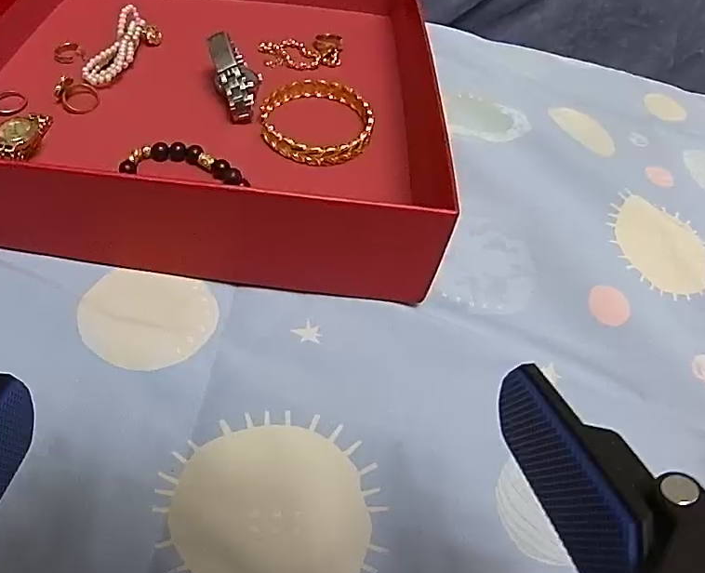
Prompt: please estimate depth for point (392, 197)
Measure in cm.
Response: 25.0

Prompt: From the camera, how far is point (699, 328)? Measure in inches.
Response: 9.3

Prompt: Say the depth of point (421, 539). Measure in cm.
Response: 16.6

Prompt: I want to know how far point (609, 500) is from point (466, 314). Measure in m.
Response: 0.145

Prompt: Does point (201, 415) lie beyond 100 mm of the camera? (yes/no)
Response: Yes

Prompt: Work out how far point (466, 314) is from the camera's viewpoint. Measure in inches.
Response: 8.7

